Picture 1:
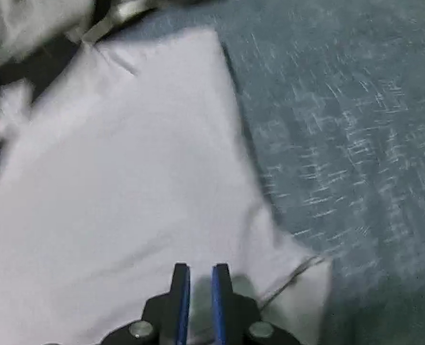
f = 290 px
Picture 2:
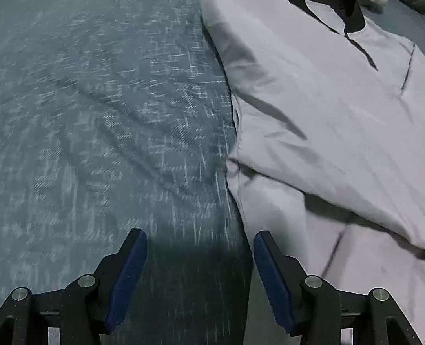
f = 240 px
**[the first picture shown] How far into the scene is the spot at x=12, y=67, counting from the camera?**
I'd estimate 34.0 centimetres.

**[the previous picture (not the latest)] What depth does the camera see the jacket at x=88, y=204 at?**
The camera is 17.0 centimetres from the jacket at x=88, y=204.

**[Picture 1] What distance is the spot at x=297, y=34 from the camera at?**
Roughly 27.7 centimetres.

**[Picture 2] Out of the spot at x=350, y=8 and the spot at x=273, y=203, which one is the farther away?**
The spot at x=350, y=8 lies farther out.

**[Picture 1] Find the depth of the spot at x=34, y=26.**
Maybe 34.7 centimetres.

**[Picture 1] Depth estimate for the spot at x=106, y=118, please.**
The depth is 22.6 centimetres.

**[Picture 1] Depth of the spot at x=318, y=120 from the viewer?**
The camera is 19.6 centimetres from the spot at x=318, y=120.

